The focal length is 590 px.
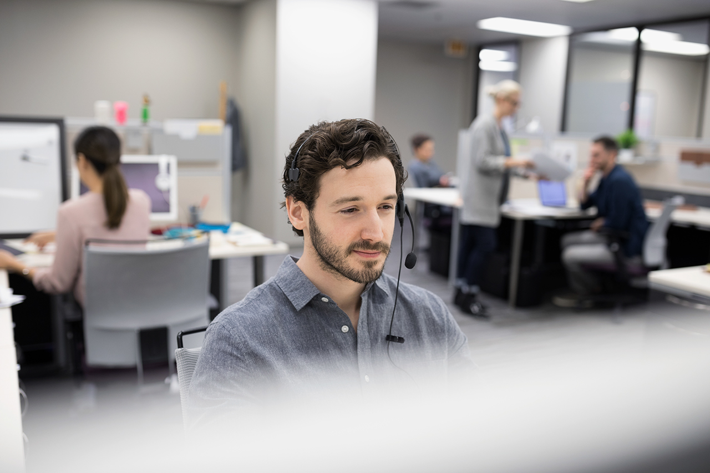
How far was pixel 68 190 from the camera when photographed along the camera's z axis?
279cm

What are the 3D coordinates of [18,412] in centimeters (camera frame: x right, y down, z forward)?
(-67, 35, 116)

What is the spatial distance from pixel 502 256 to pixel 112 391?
107 inches

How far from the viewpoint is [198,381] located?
0.83 meters

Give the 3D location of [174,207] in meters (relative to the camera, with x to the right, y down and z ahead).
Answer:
(-0.92, -0.15, 2.98)

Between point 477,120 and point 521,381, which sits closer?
point 521,381

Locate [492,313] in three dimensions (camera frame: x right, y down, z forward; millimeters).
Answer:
(926, 515, 3939)

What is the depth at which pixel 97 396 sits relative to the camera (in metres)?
2.50

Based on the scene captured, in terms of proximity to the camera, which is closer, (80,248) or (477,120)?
(80,248)

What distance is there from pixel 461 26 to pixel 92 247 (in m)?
5.85

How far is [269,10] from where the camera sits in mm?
5316

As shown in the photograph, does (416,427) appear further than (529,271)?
No

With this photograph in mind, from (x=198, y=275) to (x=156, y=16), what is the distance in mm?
4448

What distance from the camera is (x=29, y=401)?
2.49 metres

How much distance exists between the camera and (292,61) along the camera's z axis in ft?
17.3

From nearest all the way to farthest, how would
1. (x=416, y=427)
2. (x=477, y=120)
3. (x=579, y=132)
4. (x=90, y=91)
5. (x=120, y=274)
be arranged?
(x=416, y=427), (x=120, y=274), (x=477, y=120), (x=90, y=91), (x=579, y=132)

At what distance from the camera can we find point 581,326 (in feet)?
12.1

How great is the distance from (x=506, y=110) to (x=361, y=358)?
3089 mm

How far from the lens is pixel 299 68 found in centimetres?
529

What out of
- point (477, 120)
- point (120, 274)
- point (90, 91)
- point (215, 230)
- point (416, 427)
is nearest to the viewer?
point (416, 427)

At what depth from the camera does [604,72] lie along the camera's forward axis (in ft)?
24.8

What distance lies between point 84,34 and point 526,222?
4.32m

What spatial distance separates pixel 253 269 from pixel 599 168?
2447 mm
